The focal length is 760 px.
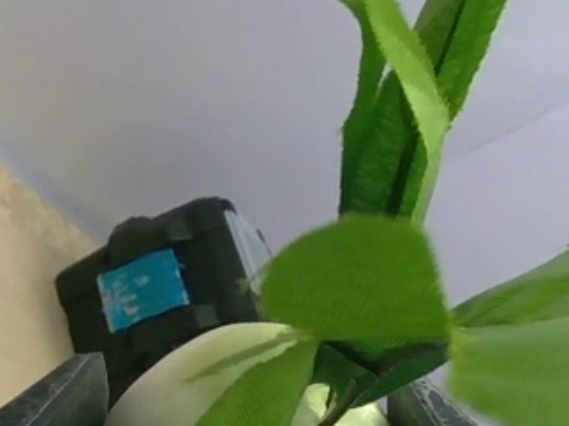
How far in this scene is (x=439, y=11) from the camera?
0.102 metres

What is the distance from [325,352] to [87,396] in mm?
41

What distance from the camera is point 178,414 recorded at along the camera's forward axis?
120mm

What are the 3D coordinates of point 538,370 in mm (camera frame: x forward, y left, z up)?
(78, -26, -16)

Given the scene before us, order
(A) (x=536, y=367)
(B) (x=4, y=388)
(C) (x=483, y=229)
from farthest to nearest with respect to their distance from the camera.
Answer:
(C) (x=483, y=229), (B) (x=4, y=388), (A) (x=536, y=367)

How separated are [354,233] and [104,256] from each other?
0.748m

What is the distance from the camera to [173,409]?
0.399ft

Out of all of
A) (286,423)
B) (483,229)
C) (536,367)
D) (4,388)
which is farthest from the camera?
(483,229)

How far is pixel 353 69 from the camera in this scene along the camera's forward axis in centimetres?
93.0

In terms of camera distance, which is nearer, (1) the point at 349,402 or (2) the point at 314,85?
(1) the point at 349,402

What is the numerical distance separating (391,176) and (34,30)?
0.723 meters

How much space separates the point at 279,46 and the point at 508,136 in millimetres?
416

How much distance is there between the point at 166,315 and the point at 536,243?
53.3 cm

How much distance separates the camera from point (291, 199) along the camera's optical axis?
108.0 cm

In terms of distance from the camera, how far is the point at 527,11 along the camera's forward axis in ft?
3.049

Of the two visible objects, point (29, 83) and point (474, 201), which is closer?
point (29, 83)

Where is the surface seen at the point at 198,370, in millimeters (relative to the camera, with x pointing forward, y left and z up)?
(125, 14, -26)

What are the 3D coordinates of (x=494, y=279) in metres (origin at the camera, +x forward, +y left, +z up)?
(1.022, -0.283, -0.090)

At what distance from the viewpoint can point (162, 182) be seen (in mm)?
975

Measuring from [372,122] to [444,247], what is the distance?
3.239ft

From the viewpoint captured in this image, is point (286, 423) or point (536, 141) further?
point (536, 141)

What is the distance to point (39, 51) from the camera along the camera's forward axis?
778mm

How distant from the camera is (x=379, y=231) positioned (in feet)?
0.271
